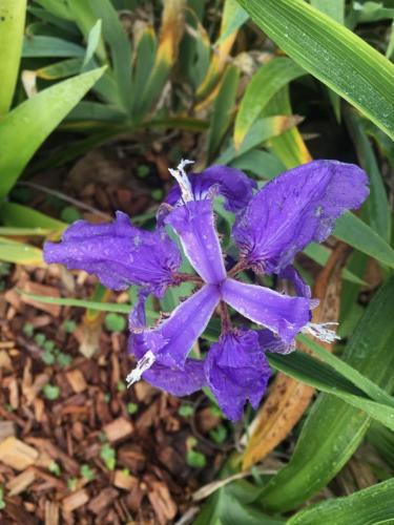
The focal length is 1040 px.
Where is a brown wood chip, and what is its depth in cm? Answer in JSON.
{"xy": [41, 292], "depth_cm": 51.9}
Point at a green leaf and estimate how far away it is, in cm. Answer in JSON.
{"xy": [81, 303], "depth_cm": 39.4}
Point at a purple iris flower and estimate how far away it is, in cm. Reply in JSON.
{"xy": [218, 280], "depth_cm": 36.1}
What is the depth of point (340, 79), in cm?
36.3
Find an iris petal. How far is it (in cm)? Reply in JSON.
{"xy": [118, 254], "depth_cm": 34.8}
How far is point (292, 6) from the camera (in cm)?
35.7
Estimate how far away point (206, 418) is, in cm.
51.9
